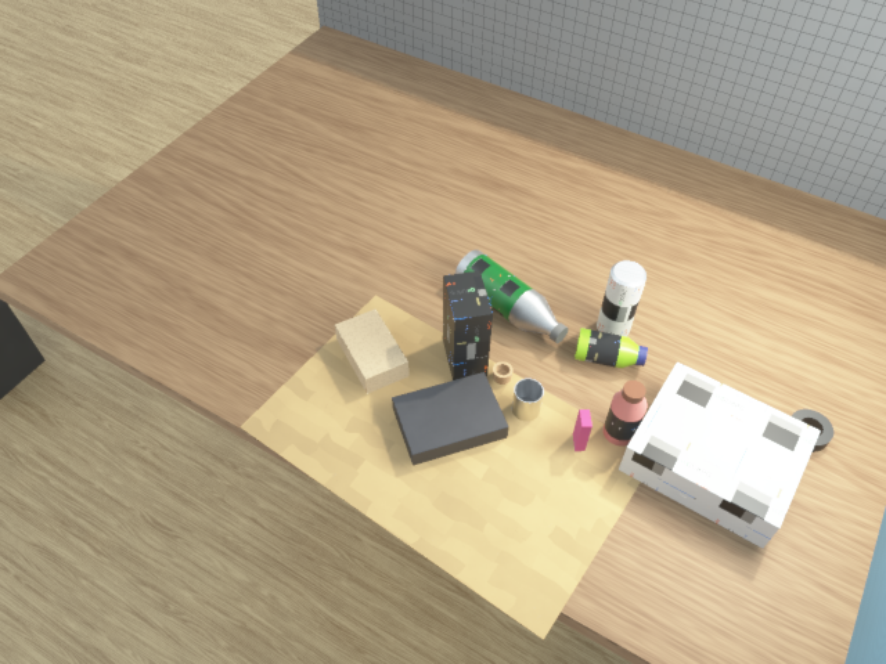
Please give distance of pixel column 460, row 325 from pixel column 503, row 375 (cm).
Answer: 13.4cm
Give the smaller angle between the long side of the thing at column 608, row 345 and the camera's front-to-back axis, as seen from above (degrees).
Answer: 77°
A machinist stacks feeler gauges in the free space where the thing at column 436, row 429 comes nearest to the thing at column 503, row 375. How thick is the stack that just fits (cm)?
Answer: 1.7cm
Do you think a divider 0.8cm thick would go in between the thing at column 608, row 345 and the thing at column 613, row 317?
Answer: Yes
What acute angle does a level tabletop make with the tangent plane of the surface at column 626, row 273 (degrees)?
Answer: 1°
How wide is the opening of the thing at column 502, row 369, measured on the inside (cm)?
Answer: 2.1cm
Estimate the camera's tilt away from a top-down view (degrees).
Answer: 38°
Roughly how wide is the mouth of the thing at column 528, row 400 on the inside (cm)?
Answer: 4.0cm
